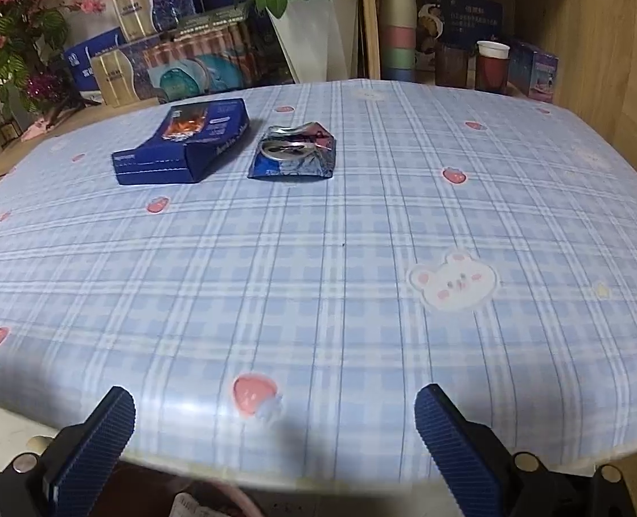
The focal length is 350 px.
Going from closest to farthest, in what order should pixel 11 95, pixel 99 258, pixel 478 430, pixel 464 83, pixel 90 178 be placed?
pixel 478 430 → pixel 99 258 → pixel 90 178 → pixel 464 83 → pixel 11 95

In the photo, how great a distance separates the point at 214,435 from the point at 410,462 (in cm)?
10.7

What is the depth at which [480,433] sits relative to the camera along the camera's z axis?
0.080 meters

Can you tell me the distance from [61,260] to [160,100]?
480 millimetres

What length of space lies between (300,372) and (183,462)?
0.088 m

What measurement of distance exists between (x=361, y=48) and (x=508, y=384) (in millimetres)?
648

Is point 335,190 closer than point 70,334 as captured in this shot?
No

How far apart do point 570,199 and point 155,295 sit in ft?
1.318

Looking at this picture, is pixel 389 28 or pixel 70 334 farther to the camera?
pixel 389 28

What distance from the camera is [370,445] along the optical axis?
0.161 meters

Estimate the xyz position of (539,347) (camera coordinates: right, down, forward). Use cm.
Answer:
(14.3, 5.2, 18.7)

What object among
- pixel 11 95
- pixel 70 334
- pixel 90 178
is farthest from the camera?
pixel 11 95

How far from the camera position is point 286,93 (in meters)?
0.534

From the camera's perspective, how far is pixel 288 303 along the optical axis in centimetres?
22.5

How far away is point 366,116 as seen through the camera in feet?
1.431

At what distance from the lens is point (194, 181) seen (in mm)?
342

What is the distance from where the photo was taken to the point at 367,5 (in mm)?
463

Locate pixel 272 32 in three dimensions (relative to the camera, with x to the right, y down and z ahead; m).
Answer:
(-0.092, -0.548, 0.712)

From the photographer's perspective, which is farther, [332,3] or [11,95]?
[11,95]

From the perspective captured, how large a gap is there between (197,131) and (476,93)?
46.6cm

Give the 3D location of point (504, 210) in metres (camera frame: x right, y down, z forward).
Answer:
(0.168, -0.046, 0.284)

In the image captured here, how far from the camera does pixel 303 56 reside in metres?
0.567

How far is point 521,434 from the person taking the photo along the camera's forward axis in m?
0.153
